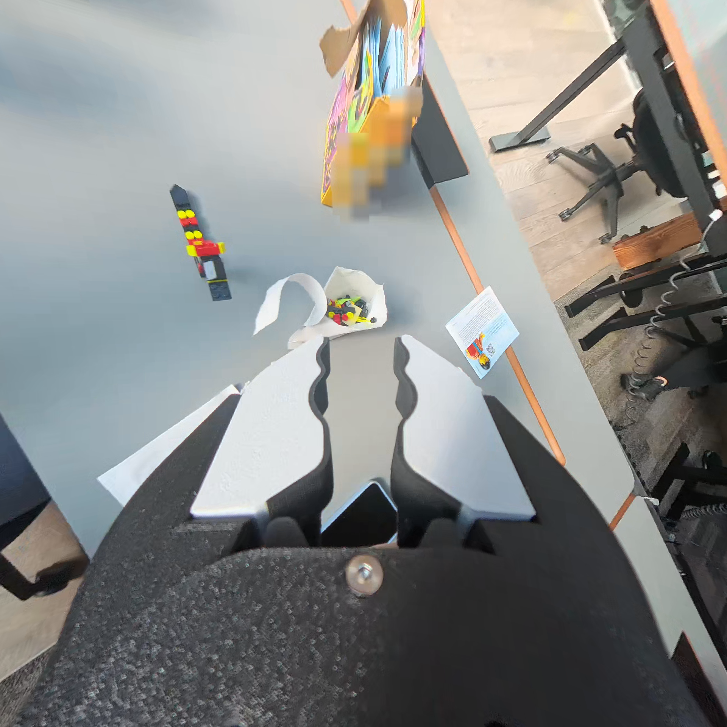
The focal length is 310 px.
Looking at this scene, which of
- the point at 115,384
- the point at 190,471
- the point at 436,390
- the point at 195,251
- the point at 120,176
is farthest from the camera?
the point at 120,176

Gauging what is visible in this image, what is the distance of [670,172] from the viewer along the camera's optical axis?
58.39 inches

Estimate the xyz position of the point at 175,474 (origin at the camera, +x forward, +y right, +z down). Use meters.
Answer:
(0.069, -0.042, 0.025)

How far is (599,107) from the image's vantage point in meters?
2.31

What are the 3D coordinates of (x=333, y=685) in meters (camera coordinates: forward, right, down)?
(0.039, -0.004, 0.041)

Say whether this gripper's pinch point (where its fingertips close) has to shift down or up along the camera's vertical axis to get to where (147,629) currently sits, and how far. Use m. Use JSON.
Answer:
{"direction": "down", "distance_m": 0.048}

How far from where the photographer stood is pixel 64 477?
27.1cm

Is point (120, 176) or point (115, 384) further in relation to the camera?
point (120, 176)

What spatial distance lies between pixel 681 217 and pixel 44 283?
2.70 metres

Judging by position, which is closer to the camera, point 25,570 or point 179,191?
point 179,191

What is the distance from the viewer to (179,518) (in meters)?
0.06

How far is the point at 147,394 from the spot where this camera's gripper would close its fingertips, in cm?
27.3

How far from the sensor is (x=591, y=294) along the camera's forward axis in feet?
6.02

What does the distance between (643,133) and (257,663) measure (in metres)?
2.28

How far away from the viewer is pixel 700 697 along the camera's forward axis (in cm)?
58.8

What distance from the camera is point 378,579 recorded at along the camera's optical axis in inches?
1.96

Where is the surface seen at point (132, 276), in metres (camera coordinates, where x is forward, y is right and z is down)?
(0.315, -0.238, -0.090)

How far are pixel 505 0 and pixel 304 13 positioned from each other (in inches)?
103.11

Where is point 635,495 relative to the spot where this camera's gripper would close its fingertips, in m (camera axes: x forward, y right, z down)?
(0.469, 0.546, 0.276)

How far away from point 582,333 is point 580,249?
1.801 ft

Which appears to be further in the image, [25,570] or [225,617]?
[25,570]

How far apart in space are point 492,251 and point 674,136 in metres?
1.28

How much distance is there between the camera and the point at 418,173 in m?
0.50

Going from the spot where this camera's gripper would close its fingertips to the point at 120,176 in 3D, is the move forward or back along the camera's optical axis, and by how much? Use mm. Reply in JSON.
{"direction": "forward", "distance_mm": 180}

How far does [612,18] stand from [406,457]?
445.4 cm

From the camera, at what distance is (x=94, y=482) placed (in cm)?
27.9

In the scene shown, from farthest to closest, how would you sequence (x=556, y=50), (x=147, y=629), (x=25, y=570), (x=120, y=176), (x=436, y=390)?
(x=556, y=50)
(x=25, y=570)
(x=120, y=176)
(x=436, y=390)
(x=147, y=629)
